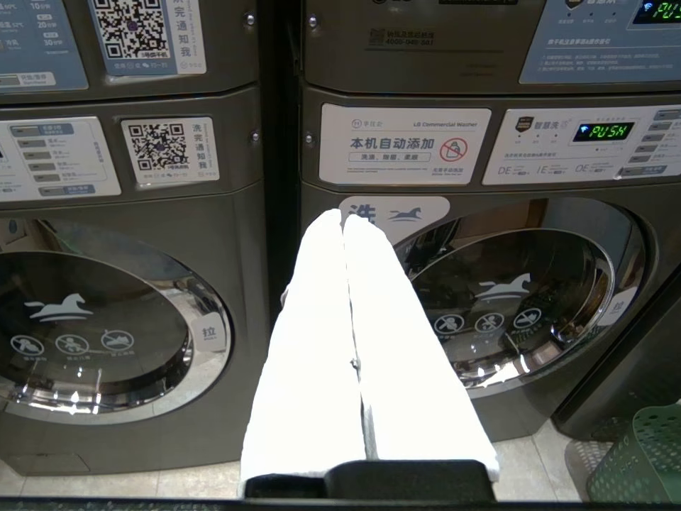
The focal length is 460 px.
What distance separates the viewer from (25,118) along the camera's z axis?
458mm

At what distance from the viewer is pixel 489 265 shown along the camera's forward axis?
2.507 ft

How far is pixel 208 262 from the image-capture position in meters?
0.667

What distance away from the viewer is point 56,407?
0.848m

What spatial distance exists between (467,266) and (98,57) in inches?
22.88

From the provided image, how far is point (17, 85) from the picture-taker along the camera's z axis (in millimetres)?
432

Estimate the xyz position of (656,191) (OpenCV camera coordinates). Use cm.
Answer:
(43.8, -8.8, 68.4)

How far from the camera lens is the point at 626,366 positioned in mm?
1072

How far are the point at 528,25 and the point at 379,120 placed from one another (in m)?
0.169

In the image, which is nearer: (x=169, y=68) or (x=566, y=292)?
(x=169, y=68)

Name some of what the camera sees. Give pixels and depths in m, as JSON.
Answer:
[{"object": "green laundry basket", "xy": [676, 447], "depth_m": 1.197}]

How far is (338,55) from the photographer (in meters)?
0.482

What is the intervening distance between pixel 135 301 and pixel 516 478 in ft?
3.519

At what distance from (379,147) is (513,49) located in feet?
0.558

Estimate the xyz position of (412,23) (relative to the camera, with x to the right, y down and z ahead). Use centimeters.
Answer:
(6.9, -22.6, 46.2)

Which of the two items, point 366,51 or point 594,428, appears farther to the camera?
point 594,428

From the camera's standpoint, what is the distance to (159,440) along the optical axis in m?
1.021

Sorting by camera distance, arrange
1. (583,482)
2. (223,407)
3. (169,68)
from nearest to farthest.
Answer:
(169,68) < (223,407) < (583,482)
